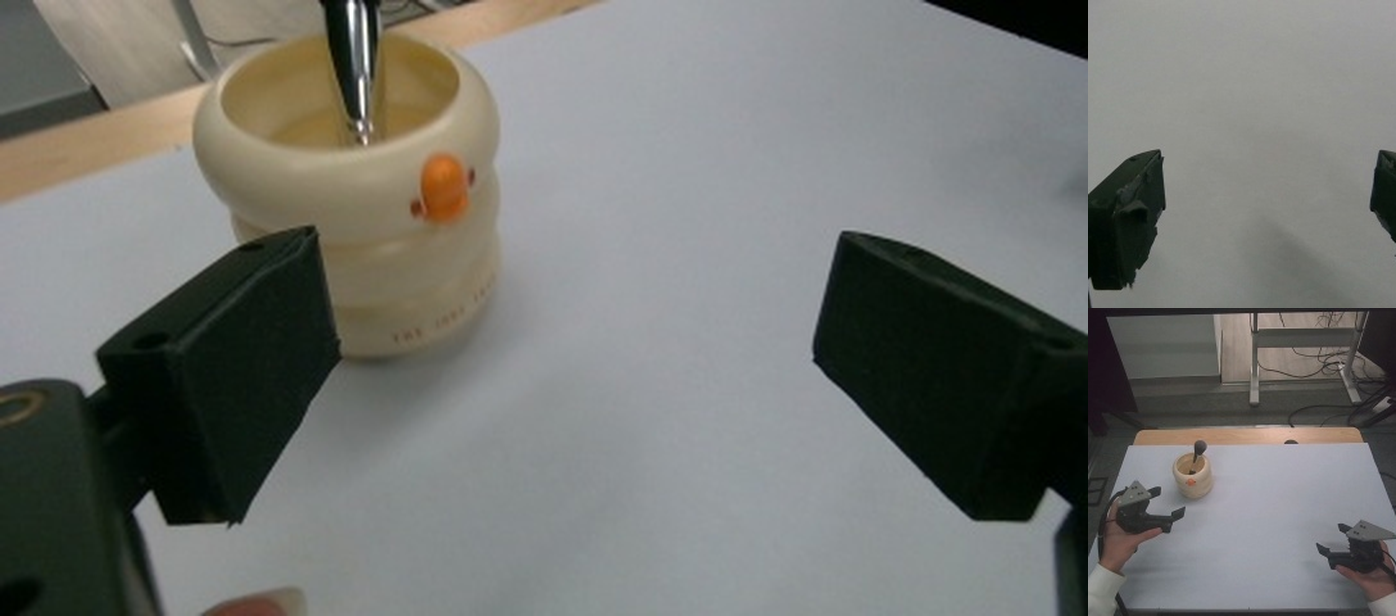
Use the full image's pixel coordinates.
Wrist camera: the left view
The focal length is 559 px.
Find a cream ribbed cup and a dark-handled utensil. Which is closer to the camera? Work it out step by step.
Cream ribbed cup: at (355, 194), depth: about 16.9 cm
Dark-handled utensil: at (355, 60), depth: about 19.3 cm
Depths: 16.9 < 19.3
Answer: cream ribbed cup
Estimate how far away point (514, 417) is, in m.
0.22
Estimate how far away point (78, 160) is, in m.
0.34
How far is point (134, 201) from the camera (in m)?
0.29
